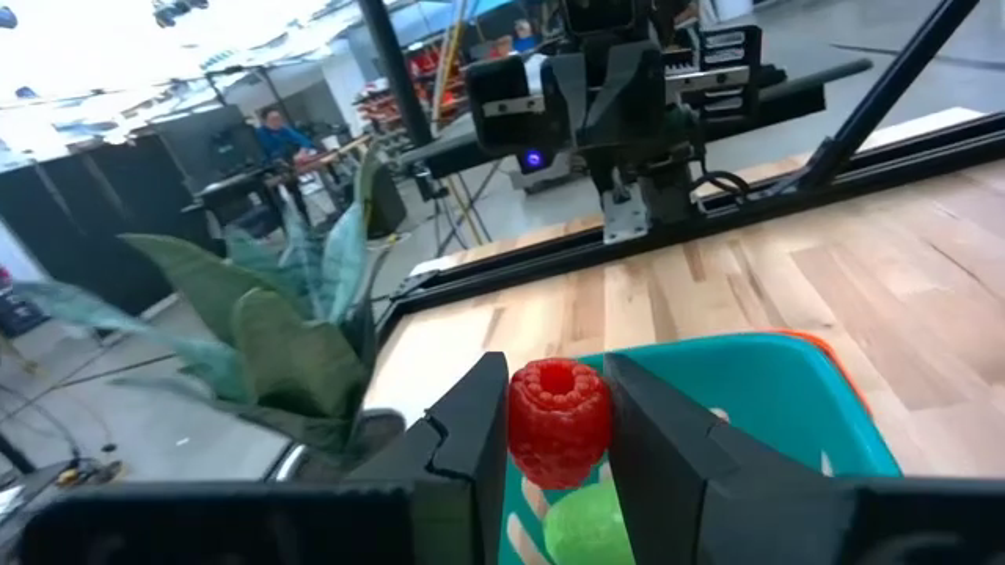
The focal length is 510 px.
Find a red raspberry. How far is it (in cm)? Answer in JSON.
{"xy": [559, 393], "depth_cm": 9.5}
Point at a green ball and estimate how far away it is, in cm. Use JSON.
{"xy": [584, 523], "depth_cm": 26.0}
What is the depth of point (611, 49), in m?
0.306
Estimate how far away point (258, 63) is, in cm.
402.0
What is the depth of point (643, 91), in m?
0.298
